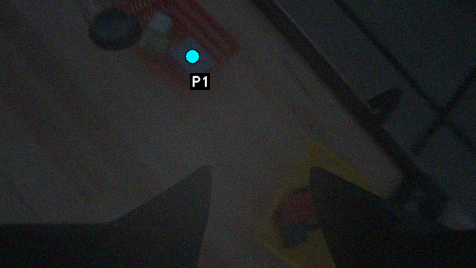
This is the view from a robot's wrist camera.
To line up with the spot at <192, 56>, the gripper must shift left.
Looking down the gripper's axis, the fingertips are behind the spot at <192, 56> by 27.0 cm.
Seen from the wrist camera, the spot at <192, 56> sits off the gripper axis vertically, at 3.8 cm up.
